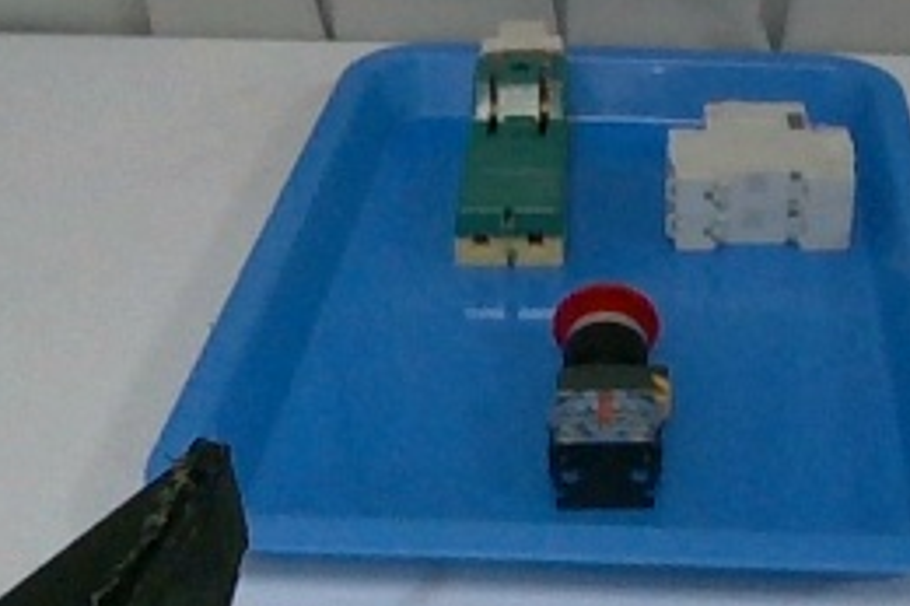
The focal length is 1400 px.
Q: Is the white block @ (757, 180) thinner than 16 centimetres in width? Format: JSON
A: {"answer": true}
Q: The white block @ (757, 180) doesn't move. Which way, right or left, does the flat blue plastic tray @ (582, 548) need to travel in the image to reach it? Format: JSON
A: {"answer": "right"}
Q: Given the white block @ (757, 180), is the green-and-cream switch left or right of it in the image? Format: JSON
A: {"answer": "left"}
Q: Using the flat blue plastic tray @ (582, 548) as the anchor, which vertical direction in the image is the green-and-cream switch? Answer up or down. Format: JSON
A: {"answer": "up"}
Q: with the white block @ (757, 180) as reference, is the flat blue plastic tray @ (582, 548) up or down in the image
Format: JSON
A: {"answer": "down"}
